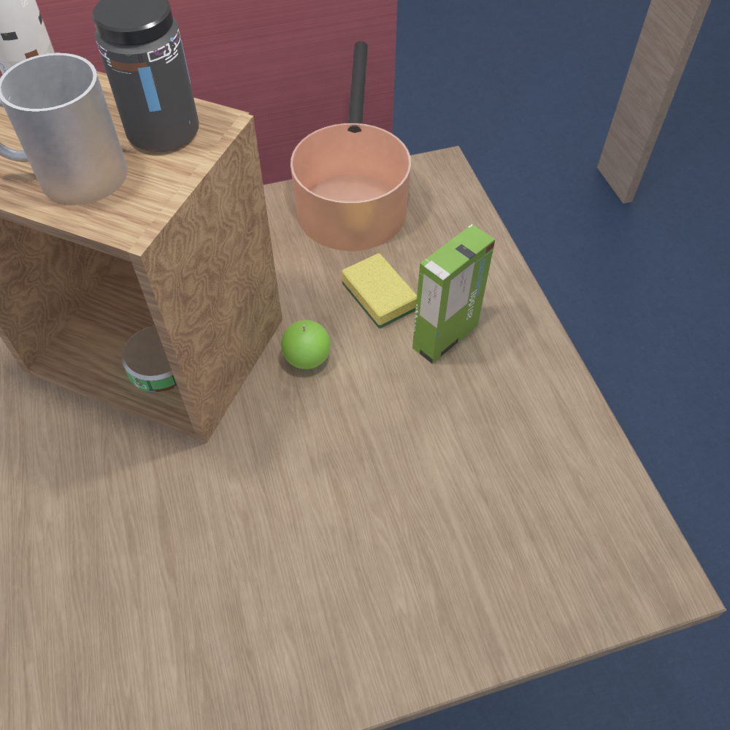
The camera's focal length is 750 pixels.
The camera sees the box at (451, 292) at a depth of 87.1 cm.
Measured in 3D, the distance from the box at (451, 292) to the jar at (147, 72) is 40.5 cm.
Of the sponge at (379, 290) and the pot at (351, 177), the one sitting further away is the pot.
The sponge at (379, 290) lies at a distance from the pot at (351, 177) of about 25.7 cm.
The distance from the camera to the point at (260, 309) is 92.2 cm.
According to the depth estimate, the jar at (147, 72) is 63.7 cm from the camera.
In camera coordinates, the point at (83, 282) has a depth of 99.5 cm.
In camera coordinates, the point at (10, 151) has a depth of 66.6 cm.
